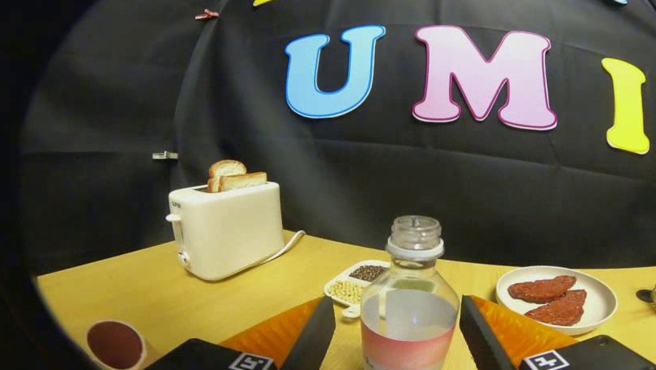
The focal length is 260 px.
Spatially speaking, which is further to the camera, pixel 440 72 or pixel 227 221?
pixel 440 72

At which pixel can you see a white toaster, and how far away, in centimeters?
[227, 227], 42.2 centimeters

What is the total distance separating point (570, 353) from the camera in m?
0.041

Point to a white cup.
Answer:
(115,346)

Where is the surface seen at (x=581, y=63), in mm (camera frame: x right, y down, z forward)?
(565, -360, 336)

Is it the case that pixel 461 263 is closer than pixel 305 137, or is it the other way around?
pixel 461 263

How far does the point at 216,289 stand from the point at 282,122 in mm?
551

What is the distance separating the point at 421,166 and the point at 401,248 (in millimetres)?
492

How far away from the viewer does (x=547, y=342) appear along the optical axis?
60 mm

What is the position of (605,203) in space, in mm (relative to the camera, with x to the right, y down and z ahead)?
(619, 43, 345)

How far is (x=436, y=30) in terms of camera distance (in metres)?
0.512

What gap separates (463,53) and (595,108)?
35.8 cm

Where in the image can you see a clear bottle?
(407, 327)

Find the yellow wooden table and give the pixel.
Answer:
(146, 294)

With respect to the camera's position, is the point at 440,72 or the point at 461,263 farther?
the point at 440,72

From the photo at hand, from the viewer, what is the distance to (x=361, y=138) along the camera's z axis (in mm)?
638

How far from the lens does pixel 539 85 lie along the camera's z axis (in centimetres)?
41.0

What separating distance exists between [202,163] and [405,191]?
0.815 m

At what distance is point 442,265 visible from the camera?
0.442 meters

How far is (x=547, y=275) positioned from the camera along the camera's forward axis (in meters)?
0.301

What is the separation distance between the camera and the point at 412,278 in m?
0.122
